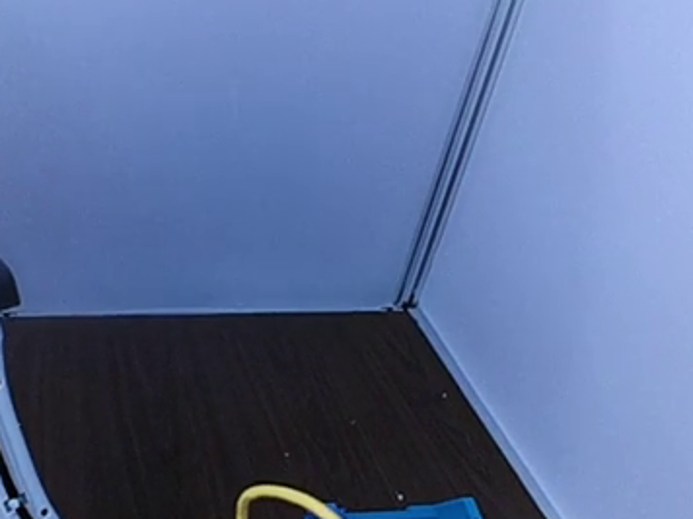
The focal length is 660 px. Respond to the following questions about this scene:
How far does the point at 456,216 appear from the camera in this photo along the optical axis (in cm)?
102.5

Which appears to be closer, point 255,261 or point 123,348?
point 123,348

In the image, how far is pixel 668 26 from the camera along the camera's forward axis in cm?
63.8

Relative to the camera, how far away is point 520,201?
34.57 inches

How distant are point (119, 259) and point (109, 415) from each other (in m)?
0.26

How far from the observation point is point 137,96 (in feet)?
2.61

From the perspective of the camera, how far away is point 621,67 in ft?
2.32

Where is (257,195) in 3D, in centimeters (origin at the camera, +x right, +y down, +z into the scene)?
(-12.7, -9.2, 93.9)

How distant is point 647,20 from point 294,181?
0.53 m

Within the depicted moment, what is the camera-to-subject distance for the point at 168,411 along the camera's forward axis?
76.2 centimetres

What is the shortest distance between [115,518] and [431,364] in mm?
525

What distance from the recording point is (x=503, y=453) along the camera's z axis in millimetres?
839

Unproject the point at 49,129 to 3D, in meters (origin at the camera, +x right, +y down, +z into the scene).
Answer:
(-0.378, -0.169, 0.775)

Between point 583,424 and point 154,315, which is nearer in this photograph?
point 583,424

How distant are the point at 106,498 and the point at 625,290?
2.009ft

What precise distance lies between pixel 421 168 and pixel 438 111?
0.10m

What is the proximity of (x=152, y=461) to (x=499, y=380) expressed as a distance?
492 millimetres

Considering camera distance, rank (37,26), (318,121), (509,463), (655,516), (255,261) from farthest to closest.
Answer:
(255,261), (318,121), (509,463), (37,26), (655,516)

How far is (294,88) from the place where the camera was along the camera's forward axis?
0.87 m

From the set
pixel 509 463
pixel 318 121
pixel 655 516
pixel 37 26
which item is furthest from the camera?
pixel 318 121

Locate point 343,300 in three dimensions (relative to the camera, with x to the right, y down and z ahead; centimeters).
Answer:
(-0.5, 6.8, 110.5)

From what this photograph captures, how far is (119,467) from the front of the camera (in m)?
0.67

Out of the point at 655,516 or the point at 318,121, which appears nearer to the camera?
the point at 655,516
